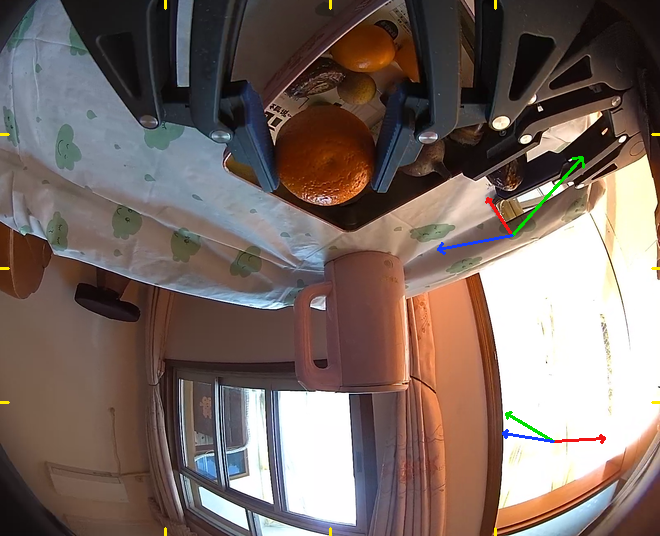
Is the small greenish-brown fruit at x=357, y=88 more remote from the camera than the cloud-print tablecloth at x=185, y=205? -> No
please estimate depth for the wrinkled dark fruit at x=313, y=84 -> 131 mm
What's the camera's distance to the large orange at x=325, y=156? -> 96 mm
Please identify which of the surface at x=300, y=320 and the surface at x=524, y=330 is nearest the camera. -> The surface at x=300, y=320
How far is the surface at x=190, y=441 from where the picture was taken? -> 1446 mm
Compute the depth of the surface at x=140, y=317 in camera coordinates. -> 1832 mm
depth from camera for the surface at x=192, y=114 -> 62 mm
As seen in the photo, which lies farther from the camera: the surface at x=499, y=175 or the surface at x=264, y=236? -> The surface at x=264, y=236
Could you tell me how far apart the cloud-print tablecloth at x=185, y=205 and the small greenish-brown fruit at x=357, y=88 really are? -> 228 mm
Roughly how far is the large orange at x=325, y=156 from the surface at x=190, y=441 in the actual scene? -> 2410 mm
